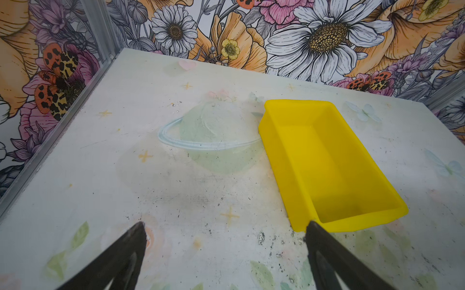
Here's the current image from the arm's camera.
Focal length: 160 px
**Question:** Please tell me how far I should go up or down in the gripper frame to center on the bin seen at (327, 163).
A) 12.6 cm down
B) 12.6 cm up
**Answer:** A) 12.6 cm down

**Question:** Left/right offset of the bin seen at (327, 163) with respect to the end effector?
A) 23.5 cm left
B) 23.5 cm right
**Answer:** B) 23.5 cm right

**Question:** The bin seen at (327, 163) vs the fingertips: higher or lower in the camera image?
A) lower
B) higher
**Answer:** B) higher

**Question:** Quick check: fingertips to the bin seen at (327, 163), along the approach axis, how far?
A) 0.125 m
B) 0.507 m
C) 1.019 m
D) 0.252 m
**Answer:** D) 0.252 m

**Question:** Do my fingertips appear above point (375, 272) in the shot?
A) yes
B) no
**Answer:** A) yes

